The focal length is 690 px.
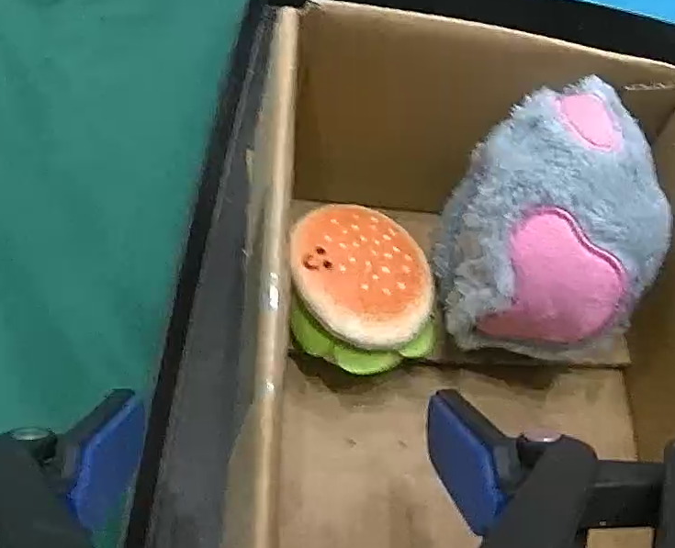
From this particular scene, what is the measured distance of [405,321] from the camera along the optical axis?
210 mm

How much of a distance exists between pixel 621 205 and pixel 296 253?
0.102 m

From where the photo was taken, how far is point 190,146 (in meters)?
0.293

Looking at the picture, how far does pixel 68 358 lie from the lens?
0.232 meters

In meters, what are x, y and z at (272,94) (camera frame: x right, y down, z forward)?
(-0.018, -0.049, 0.183)

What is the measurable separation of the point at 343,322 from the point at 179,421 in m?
0.066

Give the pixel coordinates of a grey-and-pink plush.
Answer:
(556, 224)

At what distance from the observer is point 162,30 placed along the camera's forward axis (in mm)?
330

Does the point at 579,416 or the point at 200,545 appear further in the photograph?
the point at 579,416

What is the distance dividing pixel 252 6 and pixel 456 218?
159 mm

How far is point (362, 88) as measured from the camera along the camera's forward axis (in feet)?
0.728

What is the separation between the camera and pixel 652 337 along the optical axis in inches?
9.26

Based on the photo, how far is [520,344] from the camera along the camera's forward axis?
0.216 metres

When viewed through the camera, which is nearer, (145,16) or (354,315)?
(354,315)

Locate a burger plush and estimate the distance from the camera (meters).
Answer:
[359, 288], 0.210 meters

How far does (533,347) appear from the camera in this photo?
0.216m

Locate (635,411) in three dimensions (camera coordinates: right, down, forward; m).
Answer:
(0.114, 0.053, 0.242)

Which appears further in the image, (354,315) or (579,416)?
(579,416)

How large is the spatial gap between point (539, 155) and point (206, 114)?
0.165m
